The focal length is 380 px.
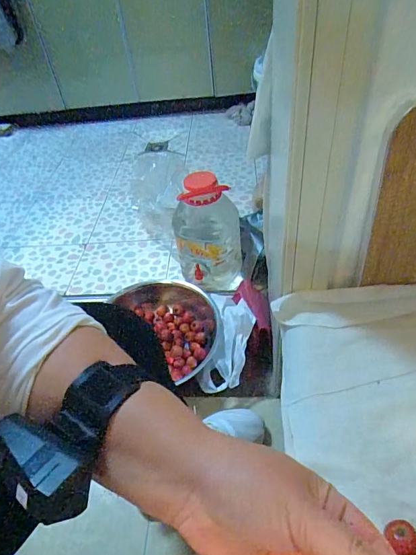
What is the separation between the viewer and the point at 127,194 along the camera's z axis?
1327 mm

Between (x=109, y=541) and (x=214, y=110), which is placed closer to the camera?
(x=109, y=541)

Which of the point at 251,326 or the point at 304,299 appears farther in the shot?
the point at 251,326

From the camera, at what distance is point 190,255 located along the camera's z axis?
0.937 metres

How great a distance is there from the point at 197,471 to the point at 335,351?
31.5 centimetres

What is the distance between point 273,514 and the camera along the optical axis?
19.6 centimetres

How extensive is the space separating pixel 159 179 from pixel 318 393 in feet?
2.997

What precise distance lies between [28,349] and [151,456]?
112mm

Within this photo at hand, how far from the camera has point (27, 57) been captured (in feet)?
4.473

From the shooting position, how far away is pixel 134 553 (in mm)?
604

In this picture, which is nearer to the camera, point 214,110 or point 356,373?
point 356,373

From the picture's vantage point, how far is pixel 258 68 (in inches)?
56.65

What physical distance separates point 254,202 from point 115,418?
110.1 centimetres

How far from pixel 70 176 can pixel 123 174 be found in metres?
0.204

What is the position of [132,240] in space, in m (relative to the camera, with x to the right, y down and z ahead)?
(-0.236, -0.117, 1.177)

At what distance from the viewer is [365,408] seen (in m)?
0.427

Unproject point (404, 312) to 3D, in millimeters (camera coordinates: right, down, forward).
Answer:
(259, 46, 503)

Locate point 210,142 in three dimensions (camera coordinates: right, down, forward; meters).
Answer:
(0.010, -0.561, 1.567)

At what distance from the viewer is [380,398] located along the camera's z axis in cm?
43.4

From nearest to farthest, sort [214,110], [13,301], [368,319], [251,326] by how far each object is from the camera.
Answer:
[13,301] → [368,319] → [251,326] → [214,110]

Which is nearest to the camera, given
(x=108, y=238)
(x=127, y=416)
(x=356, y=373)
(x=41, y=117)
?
(x=127, y=416)

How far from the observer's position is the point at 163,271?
107.1 centimetres

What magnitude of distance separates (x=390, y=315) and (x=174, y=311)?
503mm
